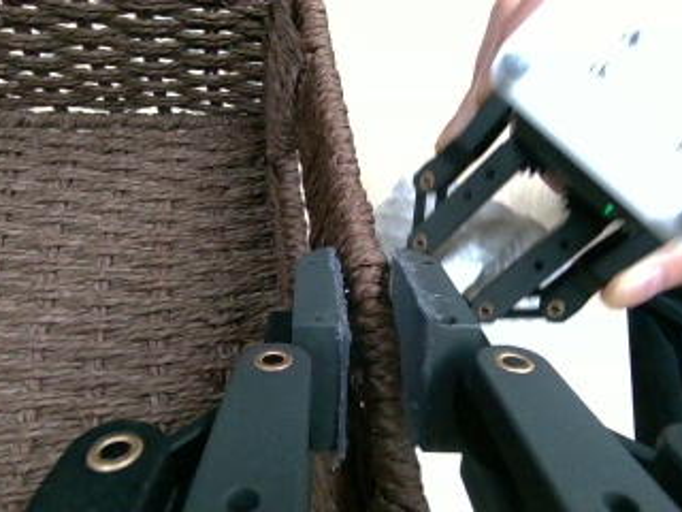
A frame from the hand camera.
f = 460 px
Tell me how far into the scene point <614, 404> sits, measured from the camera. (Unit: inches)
9.1

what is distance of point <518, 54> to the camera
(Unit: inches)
5.7

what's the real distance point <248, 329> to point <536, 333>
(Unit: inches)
5.8

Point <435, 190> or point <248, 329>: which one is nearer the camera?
point <435, 190>

